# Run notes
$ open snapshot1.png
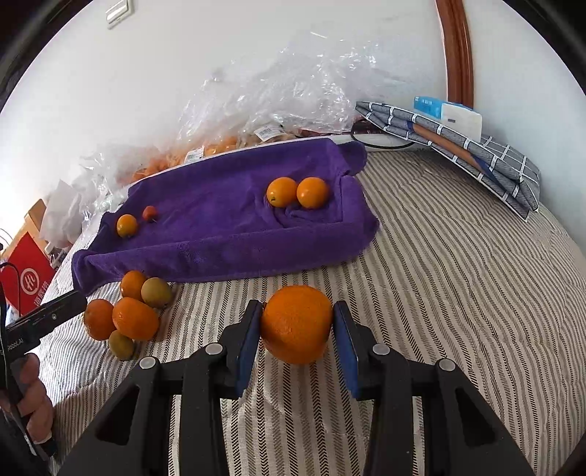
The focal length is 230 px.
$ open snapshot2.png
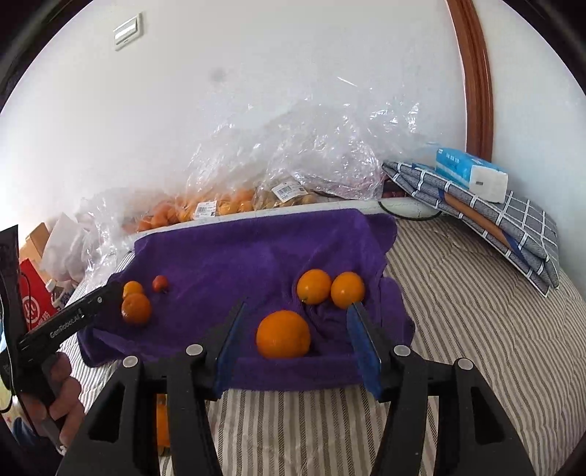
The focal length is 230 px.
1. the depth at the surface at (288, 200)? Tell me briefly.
Depth: 35.9 centimeters.
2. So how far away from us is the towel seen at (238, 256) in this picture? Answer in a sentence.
I'd estimate 29.3 centimeters.
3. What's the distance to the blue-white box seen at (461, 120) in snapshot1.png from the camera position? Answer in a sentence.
It's roughly 25.5 centimeters from the lens.
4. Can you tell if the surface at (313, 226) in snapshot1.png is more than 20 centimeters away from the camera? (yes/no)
no
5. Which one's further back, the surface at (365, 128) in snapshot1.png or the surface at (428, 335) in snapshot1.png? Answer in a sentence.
That would be the surface at (365, 128) in snapshot1.png.
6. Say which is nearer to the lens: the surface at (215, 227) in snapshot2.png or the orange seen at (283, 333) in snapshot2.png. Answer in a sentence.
The orange seen at (283, 333) in snapshot2.png is closer to the camera.
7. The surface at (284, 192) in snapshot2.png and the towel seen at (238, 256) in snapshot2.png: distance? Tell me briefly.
Approximately 13.7 centimeters.
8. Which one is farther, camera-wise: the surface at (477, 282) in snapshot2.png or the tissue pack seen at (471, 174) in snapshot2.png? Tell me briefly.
The tissue pack seen at (471, 174) in snapshot2.png.
